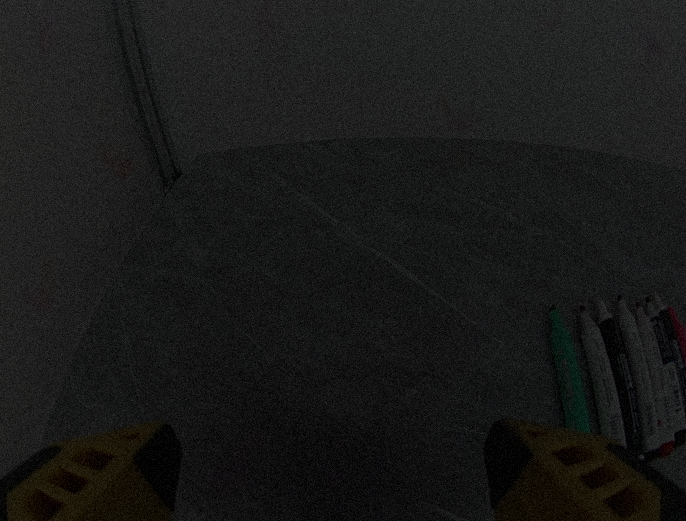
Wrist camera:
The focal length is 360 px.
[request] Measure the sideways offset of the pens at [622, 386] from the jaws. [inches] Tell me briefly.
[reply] It comes to 7.1 inches right.
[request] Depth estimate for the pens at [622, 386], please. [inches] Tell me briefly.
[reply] Roughly 6.3 inches.
